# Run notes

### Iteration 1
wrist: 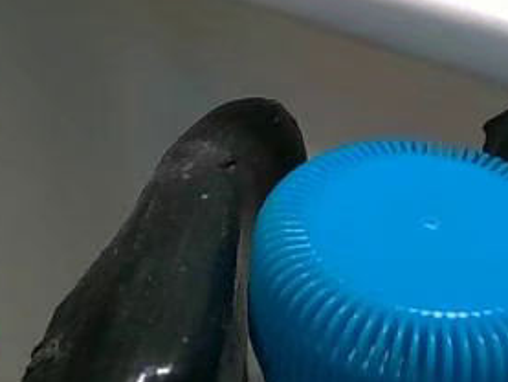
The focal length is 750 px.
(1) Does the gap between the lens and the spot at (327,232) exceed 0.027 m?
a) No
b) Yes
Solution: b
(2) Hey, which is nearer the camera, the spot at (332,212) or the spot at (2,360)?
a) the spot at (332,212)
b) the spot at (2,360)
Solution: a
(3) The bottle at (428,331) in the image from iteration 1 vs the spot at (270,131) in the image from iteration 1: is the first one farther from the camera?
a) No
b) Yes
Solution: a

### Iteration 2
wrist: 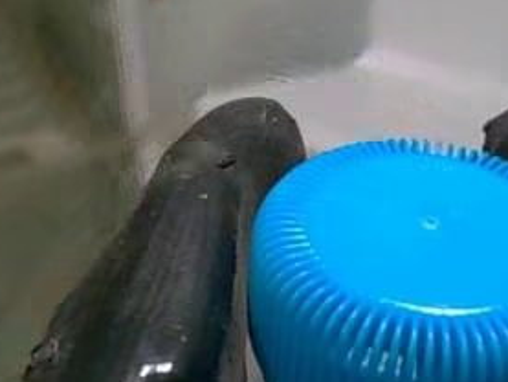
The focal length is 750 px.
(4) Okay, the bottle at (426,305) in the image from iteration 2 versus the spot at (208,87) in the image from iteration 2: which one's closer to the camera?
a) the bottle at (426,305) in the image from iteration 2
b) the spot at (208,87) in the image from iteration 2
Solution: a

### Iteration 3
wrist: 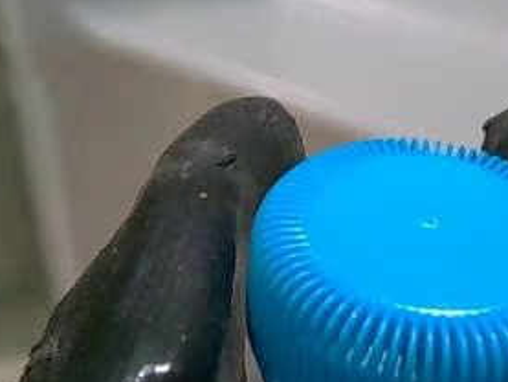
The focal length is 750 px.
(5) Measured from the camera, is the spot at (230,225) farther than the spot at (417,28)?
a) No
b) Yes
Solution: a

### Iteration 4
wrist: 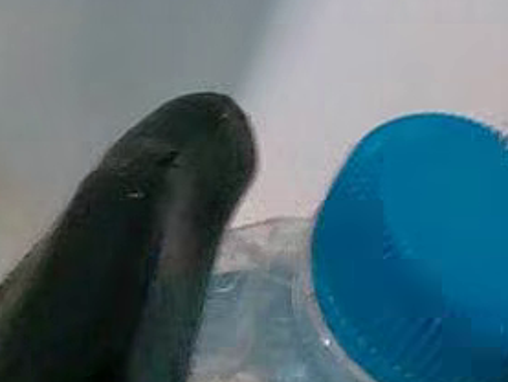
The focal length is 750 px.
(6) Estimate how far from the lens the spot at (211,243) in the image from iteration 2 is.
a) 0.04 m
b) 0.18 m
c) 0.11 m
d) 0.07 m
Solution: d
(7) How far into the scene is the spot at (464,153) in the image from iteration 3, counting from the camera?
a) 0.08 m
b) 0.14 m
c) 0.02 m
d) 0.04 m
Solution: a
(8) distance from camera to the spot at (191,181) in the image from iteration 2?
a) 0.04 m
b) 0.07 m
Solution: b
